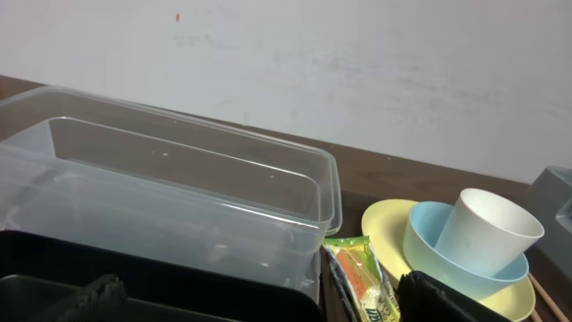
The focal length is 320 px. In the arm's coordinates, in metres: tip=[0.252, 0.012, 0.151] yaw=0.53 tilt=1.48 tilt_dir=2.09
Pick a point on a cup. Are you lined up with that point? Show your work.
Cup: at (492, 230)
Going straight down, the gripper lands: below the picture
Offset right in the picture ≈ 0.230 m
Offset up in the picture ≈ 0.159 m
Picture right, in the arm's axes = (cos(yaw), sin(yaw)) = (cos(0.53), sin(0.53)) = (0.863, 0.506)
Picture up, in the arm's axes = (-sin(yaw), cos(yaw)) = (-0.506, 0.863)
Move = offset right · picture right + offset up · picture up = 0.230 · (0.863, 0.506) + 0.159 · (-0.506, 0.863) = (0.118, 0.254) m
Target = tip + move = (0.252, 0.012) + (0.118, 0.254) = (0.370, 0.266) m
Distance to move = √(0.118² + 0.254²) = 0.280 m
Lined up (within 0.02 m)? 0.280 ≥ 0.02, so no
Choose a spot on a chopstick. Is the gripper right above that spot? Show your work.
Chopstick: at (555, 312)
Going straight down, the gripper lands: below the picture
Offset right in the picture ≈ 0.345 m
Offset up in the picture ≈ 0.146 m
Picture right, in the arm's axes = (cos(yaw), sin(yaw)) = (cos(0.53), sin(0.53)) = (0.863, 0.506)
Picture up, in the arm's axes = (-sin(yaw), cos(yaw)) = (-0.506, 0.863)
Move = offset right · picture right + offset up · picture up = 0.345 · (0.863, 0.506) + 0.146 · (-0.506, 0.863) = (0.224, 0.301) m
Target = tip + move = (0.252, 0.012) + (0.224, 0.301) = (0.476, 0.313) m
Distance to move = √(0.224² + 0.301²) = 0.375 m
Lined up (within 0.02 m)? 0.375 ≥ 0.02, so no
